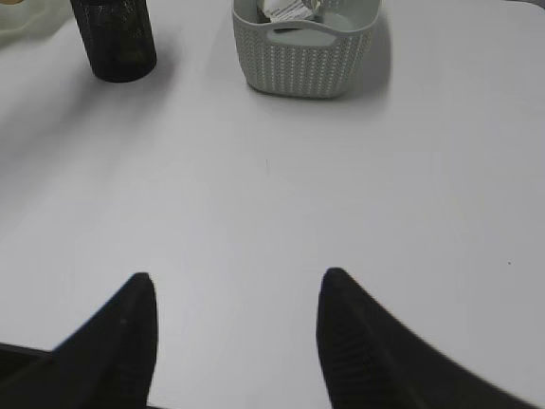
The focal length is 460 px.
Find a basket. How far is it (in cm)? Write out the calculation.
Position in the image: (308, 59)
Endpoints: (237, 48), (368, 48)
Size in pixels = 368 - 237 = 131 px
True size ≈ 13.2 cm
Distance = focal length · true size / size in pixels = 460 · 13.2 / 131 = 46.4 cm
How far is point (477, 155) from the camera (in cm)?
45.5
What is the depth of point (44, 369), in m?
0.077
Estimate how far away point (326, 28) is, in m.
0.439
